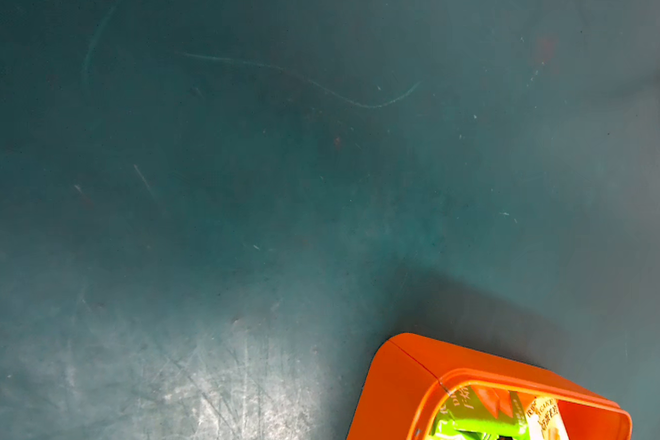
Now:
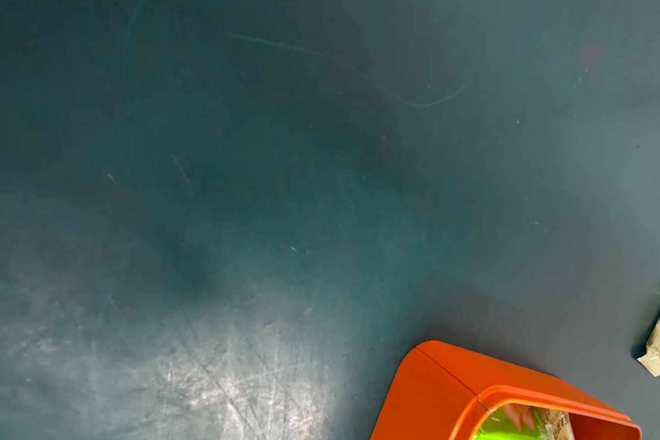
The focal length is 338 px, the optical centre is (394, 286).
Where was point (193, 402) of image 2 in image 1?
[167, 396]
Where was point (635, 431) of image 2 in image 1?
[624, 417]
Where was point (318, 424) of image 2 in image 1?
[293, 417]
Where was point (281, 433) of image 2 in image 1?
[257, 427]
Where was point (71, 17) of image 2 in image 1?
[36, 48]
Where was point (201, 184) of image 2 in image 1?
[162, 190]
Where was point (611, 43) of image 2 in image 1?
[567, 35]
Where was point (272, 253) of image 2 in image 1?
[235, 252]
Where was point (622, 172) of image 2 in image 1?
[595, 160]
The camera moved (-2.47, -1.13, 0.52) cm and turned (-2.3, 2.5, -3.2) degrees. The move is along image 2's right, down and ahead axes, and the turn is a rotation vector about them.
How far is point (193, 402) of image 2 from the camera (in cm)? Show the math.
Match in image 1: (167, 396)
Lens distortion: small, but non-square pixels can throw off triangulation
Estimated depth ≈ 13.8 cm
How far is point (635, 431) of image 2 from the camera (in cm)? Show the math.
Match in image 1: (624, 417)
Lens distortion: small, but non-square pixels can throw off triangulation
Estimated depth ≈ 23.2 cm
